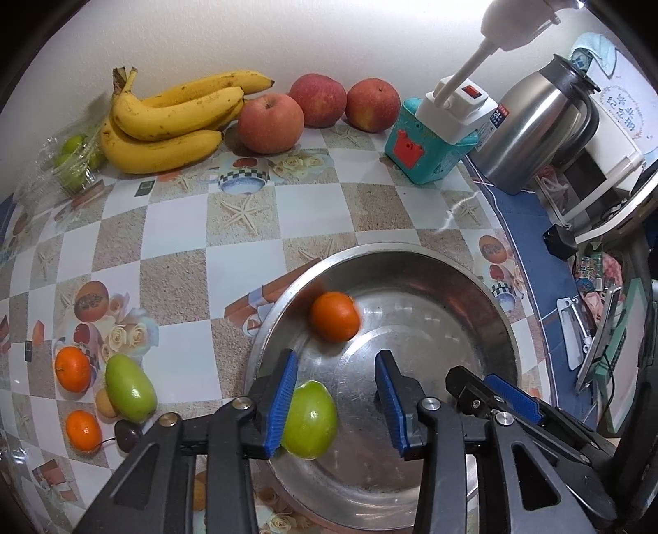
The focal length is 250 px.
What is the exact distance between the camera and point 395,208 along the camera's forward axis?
9.73 inches

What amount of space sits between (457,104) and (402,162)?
4.55 inches

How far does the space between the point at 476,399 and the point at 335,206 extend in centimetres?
19.7

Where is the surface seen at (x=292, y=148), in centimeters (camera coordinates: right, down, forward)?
(-4.6, -15.9, 25.1)

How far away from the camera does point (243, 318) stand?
18.0 cm

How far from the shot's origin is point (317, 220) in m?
0.221

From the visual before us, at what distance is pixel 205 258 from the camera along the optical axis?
0.615 feet

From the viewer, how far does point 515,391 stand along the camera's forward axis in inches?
5.16

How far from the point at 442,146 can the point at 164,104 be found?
1.000 feet

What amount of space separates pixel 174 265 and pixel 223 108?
165mm

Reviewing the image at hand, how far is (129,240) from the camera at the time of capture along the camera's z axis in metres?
0.176

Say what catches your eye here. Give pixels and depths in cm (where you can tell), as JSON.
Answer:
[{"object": "steel bowl", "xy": [473, 296], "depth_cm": 20.2}, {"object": "green fruit", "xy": [309, 419], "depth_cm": 13.8}, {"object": "dark fruit", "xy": [128, 433]}, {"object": "power strip", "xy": [453, 116], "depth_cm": 16.2}, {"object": "steel kettle", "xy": [535, 127]}, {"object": "orange", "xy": [334, 316], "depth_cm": 16.8}]

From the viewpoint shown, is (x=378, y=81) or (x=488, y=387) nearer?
(x=488, y=387)

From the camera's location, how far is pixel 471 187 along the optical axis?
0.297 m

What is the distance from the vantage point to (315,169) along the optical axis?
0.797 ft

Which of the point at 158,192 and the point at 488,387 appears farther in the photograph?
the point at 158,192

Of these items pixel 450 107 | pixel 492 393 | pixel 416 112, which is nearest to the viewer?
pixel 492 393

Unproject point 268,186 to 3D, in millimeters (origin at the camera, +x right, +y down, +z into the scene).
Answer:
(-62, -99, 223)
